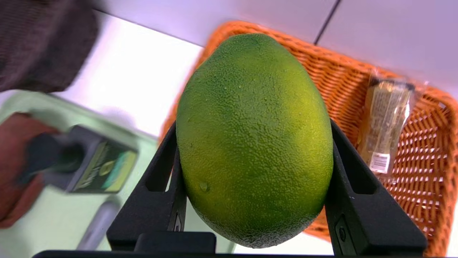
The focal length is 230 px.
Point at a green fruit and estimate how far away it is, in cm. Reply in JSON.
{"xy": [255, 134], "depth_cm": 7.9}
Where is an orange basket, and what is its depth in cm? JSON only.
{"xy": [425, 171], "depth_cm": 25.6}
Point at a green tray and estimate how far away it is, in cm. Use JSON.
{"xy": [50, 228], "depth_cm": 29.5}
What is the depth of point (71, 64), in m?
0.339
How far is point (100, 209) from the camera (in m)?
0.284
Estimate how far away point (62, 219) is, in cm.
29.8
